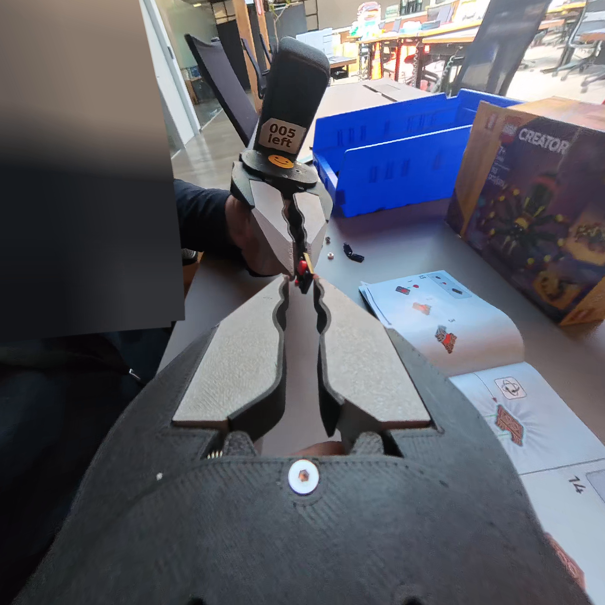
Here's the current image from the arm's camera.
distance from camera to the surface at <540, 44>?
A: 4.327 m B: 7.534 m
A
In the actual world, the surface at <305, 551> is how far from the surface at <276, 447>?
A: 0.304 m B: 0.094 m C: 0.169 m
C
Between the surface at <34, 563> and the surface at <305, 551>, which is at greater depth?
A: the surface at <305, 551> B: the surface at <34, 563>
B
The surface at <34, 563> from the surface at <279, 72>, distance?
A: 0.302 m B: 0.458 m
B
